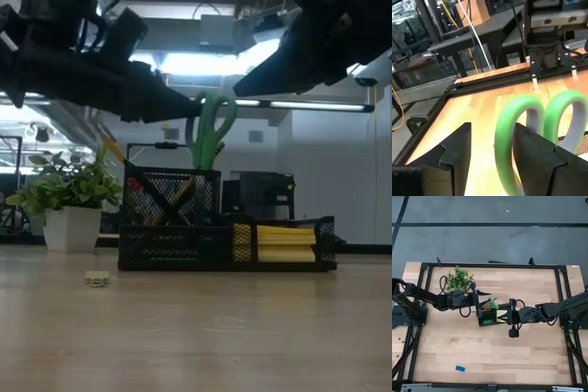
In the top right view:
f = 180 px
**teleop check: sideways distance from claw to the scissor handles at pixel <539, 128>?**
Roughly 0.026 meters right.

